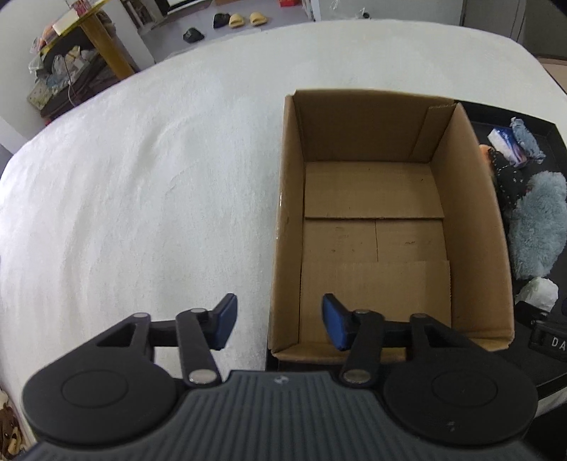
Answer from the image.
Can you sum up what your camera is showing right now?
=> A gripper is held over a white-covered table with an open, empty box on it, next to a dark tray of fluffy items on the right.
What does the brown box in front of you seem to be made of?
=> Cardboard
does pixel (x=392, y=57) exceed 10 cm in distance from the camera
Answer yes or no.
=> Yes
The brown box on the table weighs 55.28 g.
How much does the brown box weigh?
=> 55.28 g
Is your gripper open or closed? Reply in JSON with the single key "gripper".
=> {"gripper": "open"}
